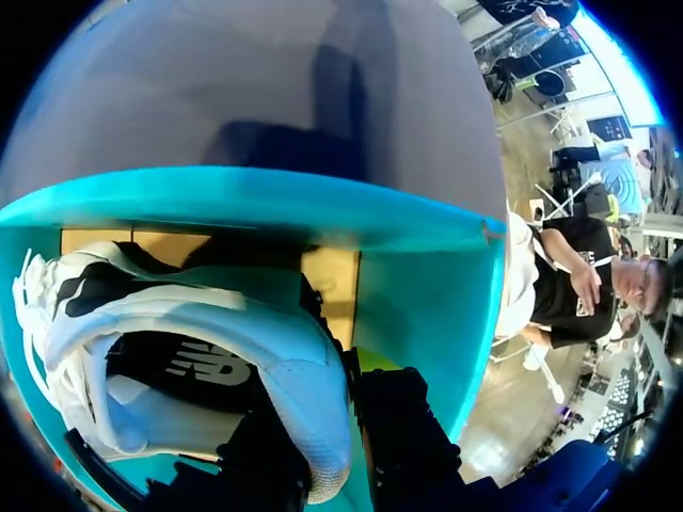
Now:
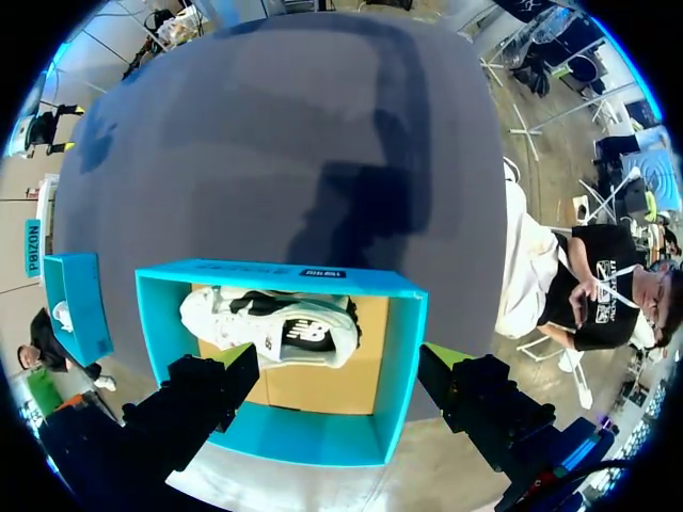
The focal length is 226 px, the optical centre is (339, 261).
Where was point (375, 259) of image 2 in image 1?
hidden
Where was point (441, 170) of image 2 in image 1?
[428, 103]
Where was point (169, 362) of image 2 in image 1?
out of view
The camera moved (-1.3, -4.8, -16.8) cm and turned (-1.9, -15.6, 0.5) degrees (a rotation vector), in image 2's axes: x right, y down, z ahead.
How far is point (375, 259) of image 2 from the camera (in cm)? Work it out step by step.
Match in image 1: hidden, so can't triangulate
Estimated depth ≈ 35.4 cm
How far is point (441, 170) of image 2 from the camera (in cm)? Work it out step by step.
Match in image 1: (428, 103)
Lens distortion: too large to triangulate
Estimated depth ≈ 34.0 cm
